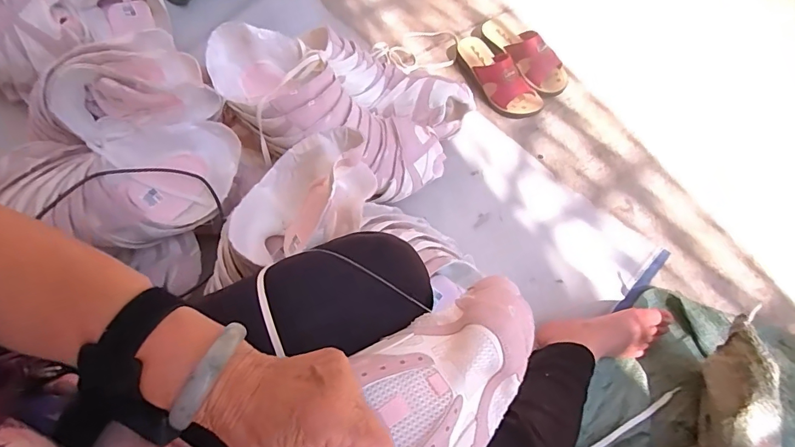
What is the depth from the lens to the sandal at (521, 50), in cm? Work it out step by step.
Edges: (489, 19), (564, 90)
Real size parallel to the image plane ≈ 22.0 cm
Size in pixels = sqrt((564 - 489)^2 + (90 - 19)^2) = 103 px
Focal length ≈ 430 px
Distance from the camera = focal length * real size / size in pixels = 430 * 22.0 / 103 = 91.8 cm
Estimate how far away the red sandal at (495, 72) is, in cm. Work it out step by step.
Edges: (466, 36), (527, 116)
Real size parallel to the image plane ≈ 20.8 cm
Size in pixels = sqrt((527 - 466)^2 + (116 - 36)^2) = 101 px
Distance from the camera = focal length * real size / size in pixels = 430 * 20.8 / 101 = 88.6 cm
